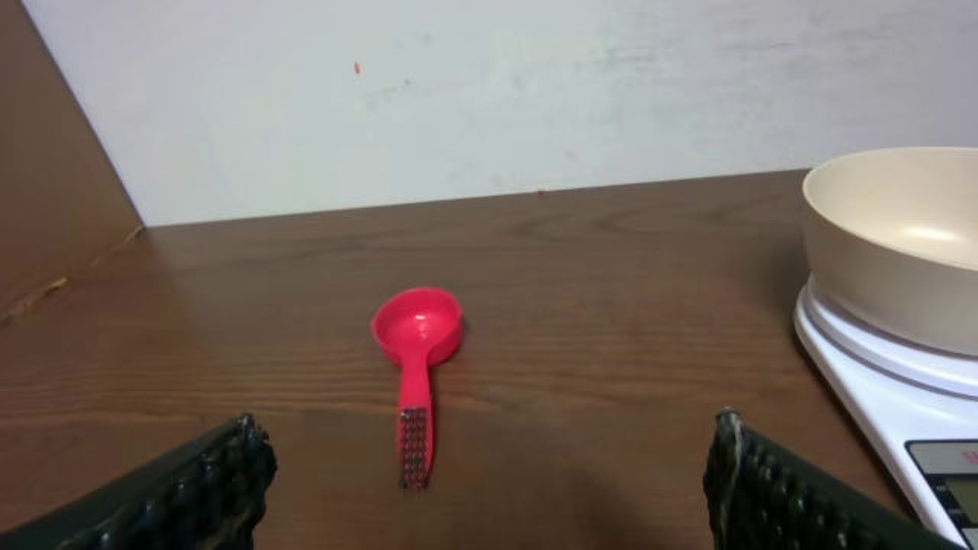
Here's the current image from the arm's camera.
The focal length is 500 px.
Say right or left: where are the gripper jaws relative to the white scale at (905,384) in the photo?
left
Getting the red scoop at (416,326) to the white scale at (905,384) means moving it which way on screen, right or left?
right
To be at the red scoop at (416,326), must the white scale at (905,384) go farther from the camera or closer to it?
farther
